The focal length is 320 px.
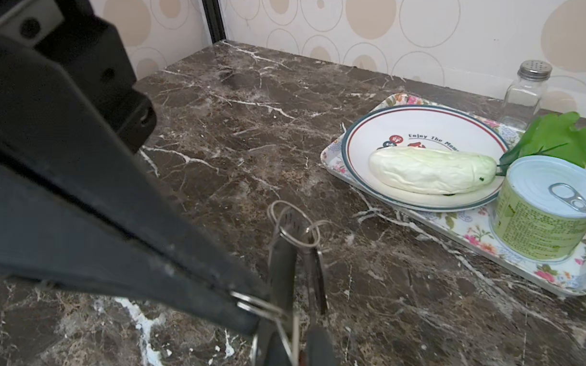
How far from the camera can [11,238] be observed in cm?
6.5

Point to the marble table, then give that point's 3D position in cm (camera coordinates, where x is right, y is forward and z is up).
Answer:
[437, 352], at (11.5, 26.2, -12.5)

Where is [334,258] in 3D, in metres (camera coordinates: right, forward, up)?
(0.042, 0.331, -0.070)

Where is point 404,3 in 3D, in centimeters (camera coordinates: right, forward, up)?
(20.0, 55.8, 30.0)

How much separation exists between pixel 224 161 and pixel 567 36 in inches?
20.64

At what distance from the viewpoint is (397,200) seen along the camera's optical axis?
0.342 meters

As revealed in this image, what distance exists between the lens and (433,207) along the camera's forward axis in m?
0.328

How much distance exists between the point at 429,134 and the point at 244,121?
0.942 ft

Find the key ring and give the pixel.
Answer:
[256, 303]

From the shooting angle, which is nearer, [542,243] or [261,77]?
[542,243]

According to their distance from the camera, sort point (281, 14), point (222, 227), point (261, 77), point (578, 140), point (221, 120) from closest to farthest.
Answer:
point (578, 140), point (222, 227), point (221, 120), point (261, 77), point (281, 14)

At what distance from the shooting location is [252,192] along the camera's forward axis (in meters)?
0.412

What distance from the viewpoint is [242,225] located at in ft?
1.232

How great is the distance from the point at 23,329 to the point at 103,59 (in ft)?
1.064

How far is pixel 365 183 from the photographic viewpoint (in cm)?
36.9

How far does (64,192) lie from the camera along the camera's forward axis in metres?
0.073

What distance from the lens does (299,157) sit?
453mm

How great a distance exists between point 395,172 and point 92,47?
1.015 ft

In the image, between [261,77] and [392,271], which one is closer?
[392,271]

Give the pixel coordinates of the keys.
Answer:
(283,264)
